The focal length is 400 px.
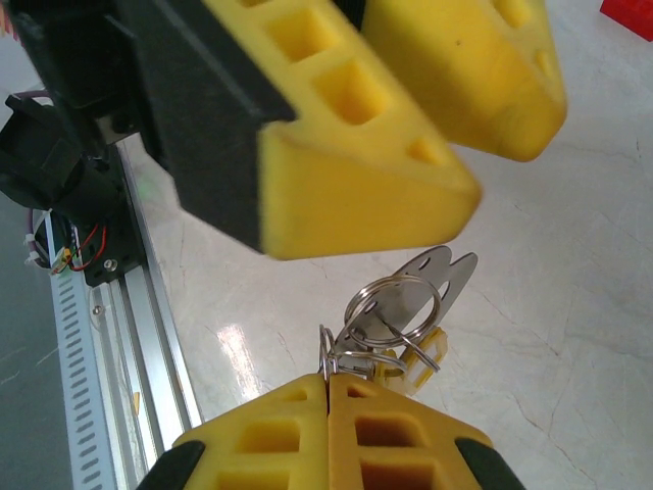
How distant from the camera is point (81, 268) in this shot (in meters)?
0.436

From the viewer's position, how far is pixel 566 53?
404 mm

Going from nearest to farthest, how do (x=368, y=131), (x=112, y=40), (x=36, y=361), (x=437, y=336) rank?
(x=368, y=131) → (x=112, y=40) → (x=437, y=336) → (x=36, y=361)

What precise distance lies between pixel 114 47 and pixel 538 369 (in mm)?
324

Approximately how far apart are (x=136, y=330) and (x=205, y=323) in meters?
0.081

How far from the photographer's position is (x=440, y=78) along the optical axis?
0.101 metres

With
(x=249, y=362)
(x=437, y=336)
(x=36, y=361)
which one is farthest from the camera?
(x=36, y=361)

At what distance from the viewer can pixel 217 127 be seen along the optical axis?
0.063m

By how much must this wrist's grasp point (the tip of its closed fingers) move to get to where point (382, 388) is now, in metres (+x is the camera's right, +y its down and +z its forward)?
(0.011, -0.006, -0.012)

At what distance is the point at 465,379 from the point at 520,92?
0.872 ft

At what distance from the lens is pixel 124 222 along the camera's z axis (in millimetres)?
452

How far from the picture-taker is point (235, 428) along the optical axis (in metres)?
0.068

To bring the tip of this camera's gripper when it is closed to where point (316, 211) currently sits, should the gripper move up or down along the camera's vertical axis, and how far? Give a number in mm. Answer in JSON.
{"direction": "up", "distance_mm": 41}

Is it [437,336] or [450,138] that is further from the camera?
[437,336]

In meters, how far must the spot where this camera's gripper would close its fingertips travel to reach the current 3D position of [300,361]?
0.261

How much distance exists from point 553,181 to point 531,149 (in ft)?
0.995

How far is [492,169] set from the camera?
0.373m

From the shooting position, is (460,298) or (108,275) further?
(108,275)

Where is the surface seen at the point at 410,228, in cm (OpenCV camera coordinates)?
(1.5, -0.3, 6.9)

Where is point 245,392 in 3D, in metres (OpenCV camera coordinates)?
(-0.066, 0.127, 0.347)

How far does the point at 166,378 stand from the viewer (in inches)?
14.62

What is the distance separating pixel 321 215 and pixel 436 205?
0.061ft

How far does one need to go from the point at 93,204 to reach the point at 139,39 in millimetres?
425

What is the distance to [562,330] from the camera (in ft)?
0.995

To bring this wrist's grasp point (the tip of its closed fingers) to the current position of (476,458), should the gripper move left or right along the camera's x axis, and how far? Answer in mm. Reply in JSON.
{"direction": "right", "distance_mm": 21}

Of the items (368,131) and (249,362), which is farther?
(249,362)

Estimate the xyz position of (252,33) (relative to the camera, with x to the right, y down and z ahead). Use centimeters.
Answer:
(-1.0, -3.1, 5.8)
